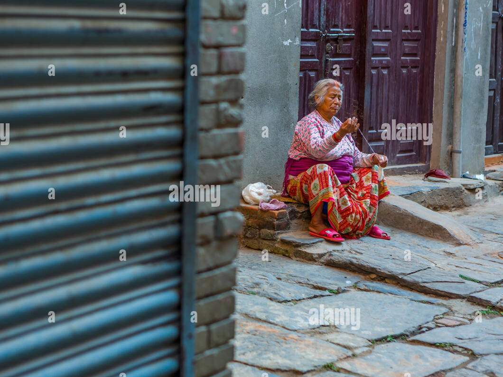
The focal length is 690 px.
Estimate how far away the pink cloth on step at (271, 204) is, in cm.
613.3
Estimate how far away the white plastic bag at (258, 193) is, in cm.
629.3
